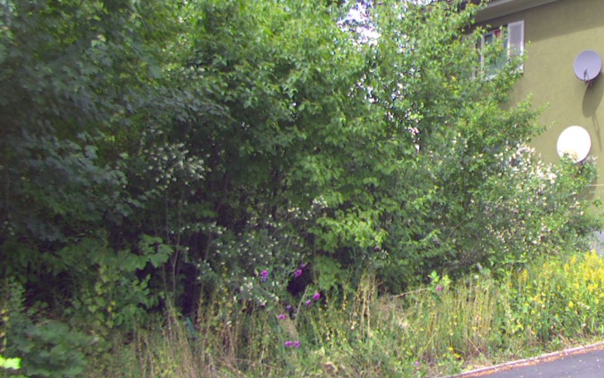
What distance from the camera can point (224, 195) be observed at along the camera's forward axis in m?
8.15

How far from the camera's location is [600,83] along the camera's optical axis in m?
14.7

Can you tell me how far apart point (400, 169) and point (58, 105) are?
3.96m

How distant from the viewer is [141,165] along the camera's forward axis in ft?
19.6

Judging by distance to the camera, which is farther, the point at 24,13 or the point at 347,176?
the point at 347,176

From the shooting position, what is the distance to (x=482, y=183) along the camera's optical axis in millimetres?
8864

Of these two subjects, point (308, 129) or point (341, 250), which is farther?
point (341, 250)

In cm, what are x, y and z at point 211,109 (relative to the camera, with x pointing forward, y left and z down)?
(589, 76, -64)

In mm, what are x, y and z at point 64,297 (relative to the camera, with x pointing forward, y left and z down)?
(5303, 1800, 800)

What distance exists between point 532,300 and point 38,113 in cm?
562

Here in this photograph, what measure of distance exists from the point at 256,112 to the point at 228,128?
548 mm

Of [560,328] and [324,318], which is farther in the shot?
[560,328]

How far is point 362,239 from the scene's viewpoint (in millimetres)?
7119

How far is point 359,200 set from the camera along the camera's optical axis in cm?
714

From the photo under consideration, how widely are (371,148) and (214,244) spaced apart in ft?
6.43

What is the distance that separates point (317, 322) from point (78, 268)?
227cm

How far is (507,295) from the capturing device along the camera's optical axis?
7370 mm

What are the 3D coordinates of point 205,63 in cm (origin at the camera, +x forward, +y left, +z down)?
(658, 91, -114)

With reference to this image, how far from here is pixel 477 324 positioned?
677 cm

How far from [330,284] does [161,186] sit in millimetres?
2028

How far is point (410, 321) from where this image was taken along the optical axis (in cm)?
661

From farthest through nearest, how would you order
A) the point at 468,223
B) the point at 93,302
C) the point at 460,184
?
1. the point at 460,184
2. the point at 468,223
3. the point at 93,302

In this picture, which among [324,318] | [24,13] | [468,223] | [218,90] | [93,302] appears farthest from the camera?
[468,223]
